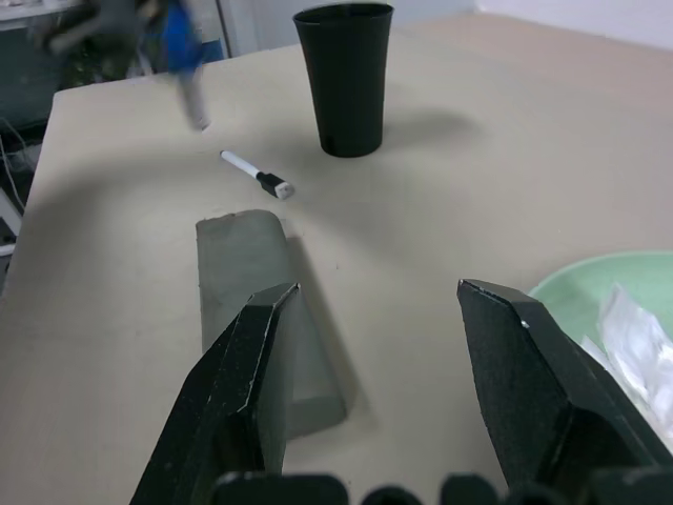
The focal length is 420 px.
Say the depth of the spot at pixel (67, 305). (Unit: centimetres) Estimated at 26.6 cm.
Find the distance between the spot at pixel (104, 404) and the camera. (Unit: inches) 8.1 in, roughly.
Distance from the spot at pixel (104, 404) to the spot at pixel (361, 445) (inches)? Just about 5.2 in.
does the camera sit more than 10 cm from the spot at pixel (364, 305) yes
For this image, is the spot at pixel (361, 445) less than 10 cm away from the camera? no
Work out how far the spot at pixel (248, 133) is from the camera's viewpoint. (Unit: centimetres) About 44.0 cm.
